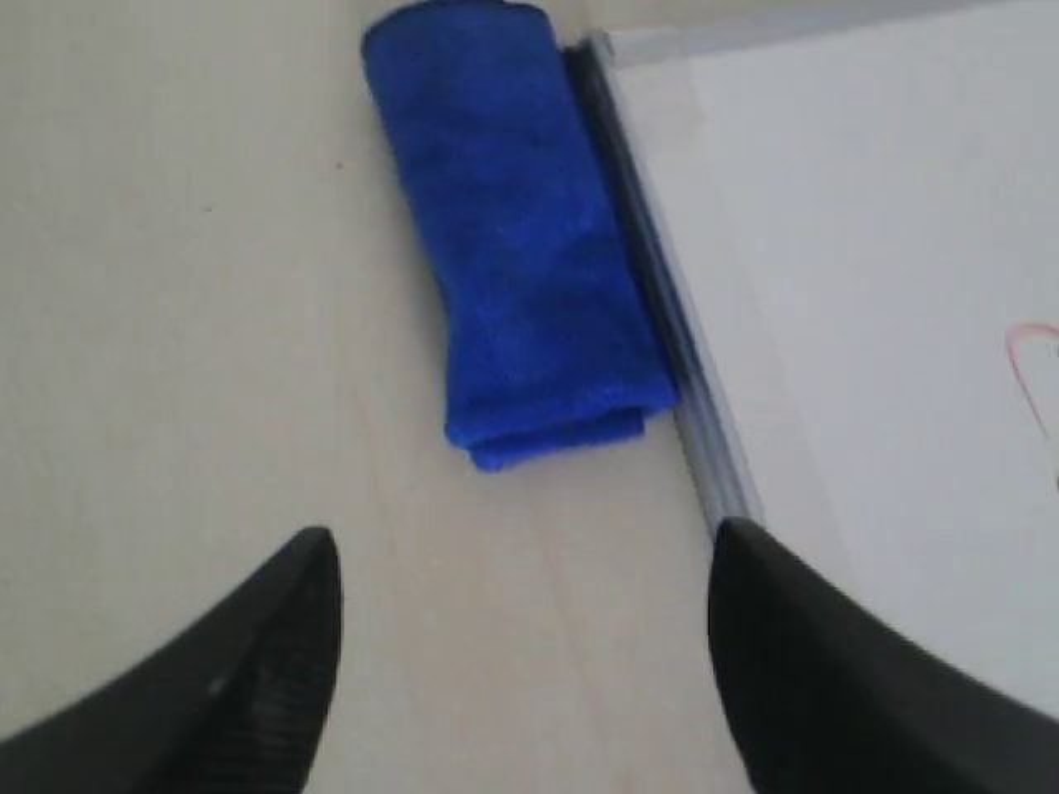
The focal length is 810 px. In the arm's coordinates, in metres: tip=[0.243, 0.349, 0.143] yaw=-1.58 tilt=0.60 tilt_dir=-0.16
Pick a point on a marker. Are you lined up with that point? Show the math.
Marker: pixel (1035, 373)
Where the gripper would land if lowered vertically: (474, 573)
Error right in the image: about 0.205 m
Error up in the image: about 0.076 m
Image right, in the arm's axes = (cos(yaw), sin(yaw)) = (cos(-1.58), sin(-1.58)) = (-0.009, -1.000)
Image up, in the arm's axes = (-sin(yaw), cos(yaw)) = (1.000, -0.009)
Move = error right * image right + error up * image up = 0.205 * (-0.009, -1.000) + 0.076 * (1.000, -0.009) = (0.074, -0.206) m
Goal = tip + move = (0.243, 0.349) + (0.074, -0.206) = (0.317, 0.143) m
Length of the move = sqrt(0.074^2 + (-0.206)^2) = 0.219 m
Lined up (within 0.02 m)? 0.219 >= 0.02, so no
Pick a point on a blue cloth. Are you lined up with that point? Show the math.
Blue cloth: pixel (522, 248)
Where the gripper would land if lowered vertically: (474, 573)
Error right in the image: about 0.008 m
Error up in the image: about 0.094 m
Image right, in the arm's axes = (cos(yaw), sin(yaw)) = (cos(-1.58), sin(-1.58)) = (-0.009, -1.000)
Image up, in the arm's axes = (-sin(yaw), cos(yaw)) = (1.000, -0.009)
Move = error right * image right + error up * image up = 0.008 * (-0.009, -1.000) + 0.094 * (1.000, -0.009) = (0.094, -0.009) m
Goal = tip + move = (0.243, 0.349) + (0.094, -0.009) = (0.337, 0.340) m
Length of the move = sqrt(0.094^2 + (-0.009)^2) = 0.094 m
Lined up (within 0.02 m)? 0.094 >= 0.02, so no
